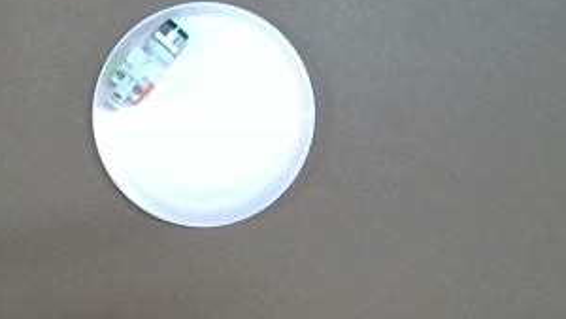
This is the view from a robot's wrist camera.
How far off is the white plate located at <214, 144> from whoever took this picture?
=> Approx. 62.3 cm
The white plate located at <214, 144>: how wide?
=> Approx. 18.4 cm
